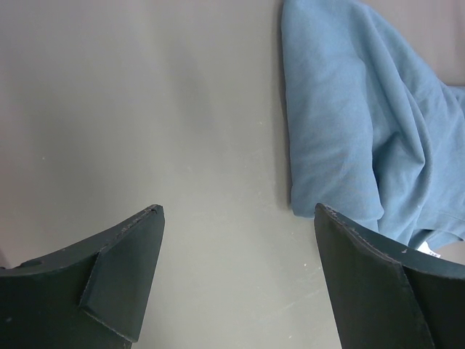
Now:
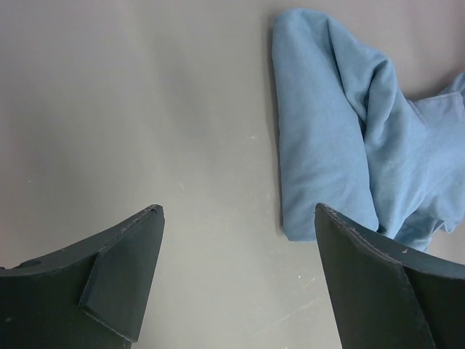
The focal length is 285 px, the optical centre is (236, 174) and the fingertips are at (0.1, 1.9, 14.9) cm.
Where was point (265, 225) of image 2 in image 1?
[271, 211]
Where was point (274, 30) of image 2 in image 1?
[284, 5]
